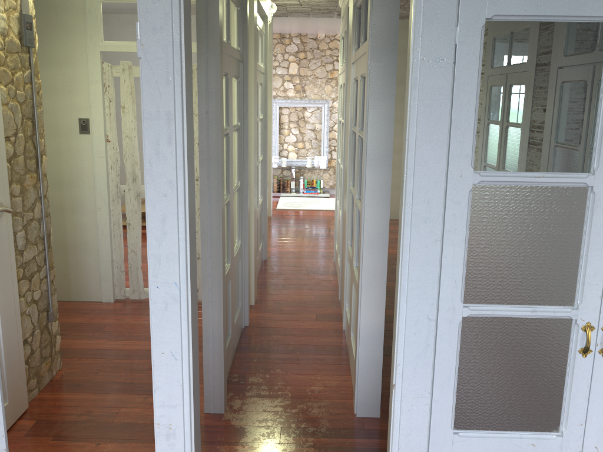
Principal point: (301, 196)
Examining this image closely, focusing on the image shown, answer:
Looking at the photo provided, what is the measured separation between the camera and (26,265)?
10.1 feet

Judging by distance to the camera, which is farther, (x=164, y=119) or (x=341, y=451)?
(x=341, y=451)

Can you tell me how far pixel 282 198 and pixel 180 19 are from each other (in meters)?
8.10

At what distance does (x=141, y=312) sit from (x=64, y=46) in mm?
2315

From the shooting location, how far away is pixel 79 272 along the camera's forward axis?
15.3ft

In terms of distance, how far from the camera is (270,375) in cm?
349

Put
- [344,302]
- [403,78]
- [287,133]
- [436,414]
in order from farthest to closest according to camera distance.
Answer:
[287,133]
[403,78]
[344,302]
[436,414]

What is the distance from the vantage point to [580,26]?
1.51 metres

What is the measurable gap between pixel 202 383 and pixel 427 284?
2233 millimetres

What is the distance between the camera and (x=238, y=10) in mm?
3680

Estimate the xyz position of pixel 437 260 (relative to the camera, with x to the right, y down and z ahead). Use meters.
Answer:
(0.42, 0.20, 1.62)

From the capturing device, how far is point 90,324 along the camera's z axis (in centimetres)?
422

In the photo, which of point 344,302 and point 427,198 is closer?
point 427,198

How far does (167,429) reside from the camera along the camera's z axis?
1.75 metres

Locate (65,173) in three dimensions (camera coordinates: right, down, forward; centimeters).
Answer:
(-203, -20, 449)

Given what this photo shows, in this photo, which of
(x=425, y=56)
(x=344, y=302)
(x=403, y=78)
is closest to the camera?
(x=425, y=56)

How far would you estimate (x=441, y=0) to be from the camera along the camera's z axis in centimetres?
148

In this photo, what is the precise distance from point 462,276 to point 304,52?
8553 millimetres

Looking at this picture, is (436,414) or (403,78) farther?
(403,78)

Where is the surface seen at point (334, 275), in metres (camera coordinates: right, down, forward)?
(0.35, 0.83, 5.50)

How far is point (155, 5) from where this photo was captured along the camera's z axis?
150 centimetres

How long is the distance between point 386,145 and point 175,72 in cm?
146

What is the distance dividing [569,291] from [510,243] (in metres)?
0.25
